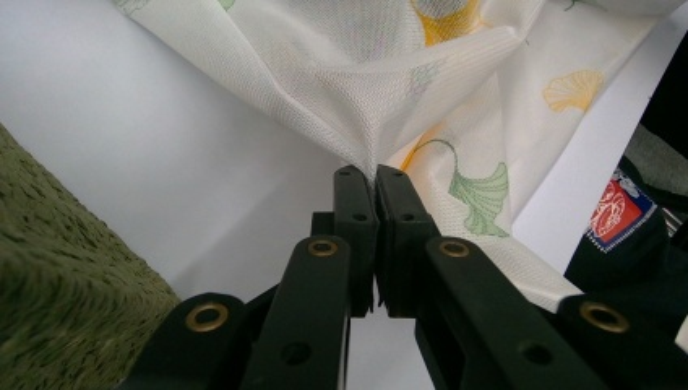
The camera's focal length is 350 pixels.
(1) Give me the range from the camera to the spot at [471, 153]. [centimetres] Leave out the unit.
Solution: 18.0
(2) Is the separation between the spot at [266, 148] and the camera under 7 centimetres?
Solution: no
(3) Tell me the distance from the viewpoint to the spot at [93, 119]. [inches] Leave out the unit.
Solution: 5.8
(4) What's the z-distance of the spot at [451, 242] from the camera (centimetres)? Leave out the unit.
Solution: 7.9
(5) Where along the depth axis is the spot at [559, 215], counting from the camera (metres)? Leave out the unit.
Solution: 0.197
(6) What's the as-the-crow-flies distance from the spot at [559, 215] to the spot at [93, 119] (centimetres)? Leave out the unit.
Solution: 23.6
